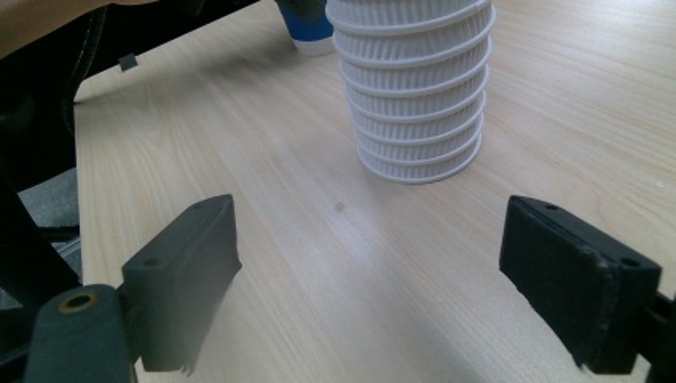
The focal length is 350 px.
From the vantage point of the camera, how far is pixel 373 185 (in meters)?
0.209

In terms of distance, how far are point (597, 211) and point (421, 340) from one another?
10.8 cm

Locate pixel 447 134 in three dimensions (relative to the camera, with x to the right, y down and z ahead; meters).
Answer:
(0.056, -0.029, 0.178)

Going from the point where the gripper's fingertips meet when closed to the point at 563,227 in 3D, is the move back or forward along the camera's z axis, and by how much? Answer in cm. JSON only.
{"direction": "back", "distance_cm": 3.6}

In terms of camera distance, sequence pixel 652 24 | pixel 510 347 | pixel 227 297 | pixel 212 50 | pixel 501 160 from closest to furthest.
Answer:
pixel 510 347
pixel 227 297
pixel 501 160
pixel 652 24
pixel 212 50

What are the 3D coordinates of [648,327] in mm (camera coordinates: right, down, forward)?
(56, 25, 63)

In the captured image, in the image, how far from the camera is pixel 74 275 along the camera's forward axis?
44.6 centimetres

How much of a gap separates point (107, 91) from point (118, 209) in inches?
8.84

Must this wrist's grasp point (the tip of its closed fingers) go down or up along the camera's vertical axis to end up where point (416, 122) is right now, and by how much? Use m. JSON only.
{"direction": "up", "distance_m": 0.040}

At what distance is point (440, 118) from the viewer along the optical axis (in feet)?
0.563

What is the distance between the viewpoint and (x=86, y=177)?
0.282 m

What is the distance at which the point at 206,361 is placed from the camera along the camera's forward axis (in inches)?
6.23

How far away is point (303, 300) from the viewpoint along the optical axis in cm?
16.9

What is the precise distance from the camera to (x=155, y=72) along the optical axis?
1.320 ft

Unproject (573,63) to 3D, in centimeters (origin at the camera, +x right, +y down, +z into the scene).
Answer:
(17.0, -9.2, 24.7)

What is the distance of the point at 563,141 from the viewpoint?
0.660 feet

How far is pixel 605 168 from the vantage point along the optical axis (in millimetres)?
182

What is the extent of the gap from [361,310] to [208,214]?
0.098 meters

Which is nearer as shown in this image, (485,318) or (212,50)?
(485,318)

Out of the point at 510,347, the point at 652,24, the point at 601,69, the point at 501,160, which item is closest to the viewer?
the point at 510,347

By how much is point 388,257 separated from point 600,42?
0.239m

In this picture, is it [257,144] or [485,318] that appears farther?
[257,144]

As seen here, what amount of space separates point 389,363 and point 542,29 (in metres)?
0.291

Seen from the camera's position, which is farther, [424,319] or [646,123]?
[646,123]

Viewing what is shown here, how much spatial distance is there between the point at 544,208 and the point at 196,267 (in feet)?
0.271

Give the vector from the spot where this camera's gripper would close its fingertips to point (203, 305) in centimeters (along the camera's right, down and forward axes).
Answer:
(-3.9, 1.9, -3.4)

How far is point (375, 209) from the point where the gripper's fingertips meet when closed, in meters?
0.085
